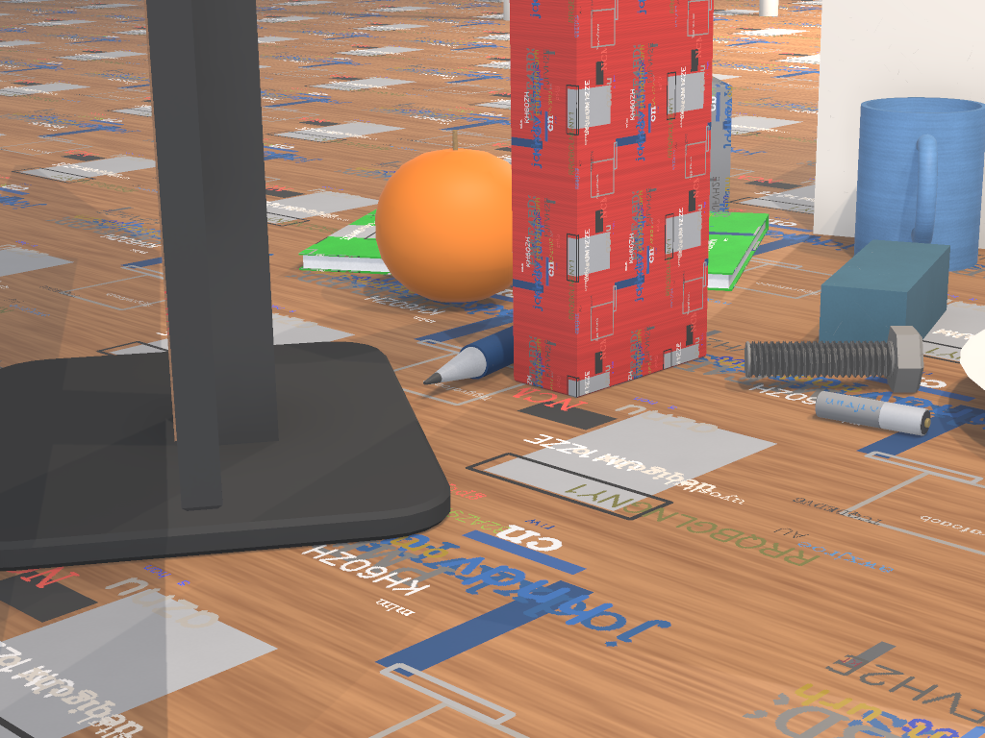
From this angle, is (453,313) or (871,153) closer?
(453,313)

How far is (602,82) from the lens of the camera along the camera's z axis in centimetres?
68.3

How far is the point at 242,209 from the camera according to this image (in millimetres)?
604

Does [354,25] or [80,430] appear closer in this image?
[80,430]

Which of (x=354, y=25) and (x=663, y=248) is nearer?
(x=663, y=248)

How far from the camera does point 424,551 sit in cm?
55.1

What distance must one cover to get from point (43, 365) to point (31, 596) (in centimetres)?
22.8

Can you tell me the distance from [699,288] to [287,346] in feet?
0.604

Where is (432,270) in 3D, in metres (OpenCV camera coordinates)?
(-0.029, -0.048, 0.836)

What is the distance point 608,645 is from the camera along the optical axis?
0.482 m

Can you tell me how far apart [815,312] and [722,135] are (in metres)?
0.258

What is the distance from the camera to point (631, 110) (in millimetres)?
698

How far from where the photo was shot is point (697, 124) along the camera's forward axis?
730 millimetres

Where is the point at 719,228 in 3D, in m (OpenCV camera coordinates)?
(0.132, -0.082, 0.993)

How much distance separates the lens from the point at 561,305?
0.704 metres

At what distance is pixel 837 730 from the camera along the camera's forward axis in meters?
0.433

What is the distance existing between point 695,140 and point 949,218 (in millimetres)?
240
